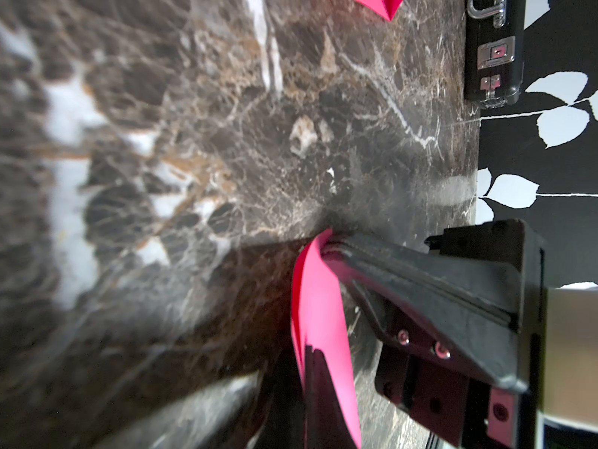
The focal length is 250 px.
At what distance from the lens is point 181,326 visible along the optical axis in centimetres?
6.5

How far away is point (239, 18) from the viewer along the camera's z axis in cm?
7.0

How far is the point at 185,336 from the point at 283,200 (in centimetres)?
4.8

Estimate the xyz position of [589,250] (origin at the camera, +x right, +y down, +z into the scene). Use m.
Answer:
(0.622, 0.051, 0.515)

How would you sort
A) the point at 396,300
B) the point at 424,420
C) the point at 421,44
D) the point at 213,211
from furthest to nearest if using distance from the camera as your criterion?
1. the point at 421,44
2. the point at 424,420
3. the point at 396,300
4. the point at 213,211

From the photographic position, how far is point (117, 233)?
5.3 cm

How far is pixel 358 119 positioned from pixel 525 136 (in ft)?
2.136

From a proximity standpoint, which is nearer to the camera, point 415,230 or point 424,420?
point 424,420

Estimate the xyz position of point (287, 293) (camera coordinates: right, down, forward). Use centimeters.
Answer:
(-0.4, 2.4, 9.4)

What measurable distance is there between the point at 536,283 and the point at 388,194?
0.083 m

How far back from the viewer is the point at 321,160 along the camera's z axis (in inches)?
4.08

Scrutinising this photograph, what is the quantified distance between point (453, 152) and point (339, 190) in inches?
11.30

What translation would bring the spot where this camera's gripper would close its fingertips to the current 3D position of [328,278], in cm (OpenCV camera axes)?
(0.9, -2.7, 1.0)

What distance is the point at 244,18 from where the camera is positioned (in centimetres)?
7.2

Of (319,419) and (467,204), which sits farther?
(467,204)

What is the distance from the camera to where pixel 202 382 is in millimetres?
70

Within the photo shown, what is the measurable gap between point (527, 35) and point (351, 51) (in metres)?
0.677

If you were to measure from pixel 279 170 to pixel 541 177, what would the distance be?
717 millimetres

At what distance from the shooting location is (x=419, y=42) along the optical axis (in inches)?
7.45

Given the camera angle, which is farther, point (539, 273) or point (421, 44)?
point (421, 44)

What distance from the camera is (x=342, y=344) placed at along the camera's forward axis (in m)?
0.119

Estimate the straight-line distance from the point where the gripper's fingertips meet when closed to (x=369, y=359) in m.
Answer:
0.077

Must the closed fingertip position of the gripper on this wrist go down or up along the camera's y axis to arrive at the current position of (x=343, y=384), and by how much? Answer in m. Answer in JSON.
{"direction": "down", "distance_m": 0.023}

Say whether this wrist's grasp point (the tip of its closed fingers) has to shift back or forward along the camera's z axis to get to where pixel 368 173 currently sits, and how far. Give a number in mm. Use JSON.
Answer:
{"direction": "forward", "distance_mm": 41}

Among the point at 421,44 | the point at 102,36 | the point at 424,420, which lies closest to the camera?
the point at 102,36

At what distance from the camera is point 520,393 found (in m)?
0.087

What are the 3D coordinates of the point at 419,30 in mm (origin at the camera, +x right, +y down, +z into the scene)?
(94, -141, 187)
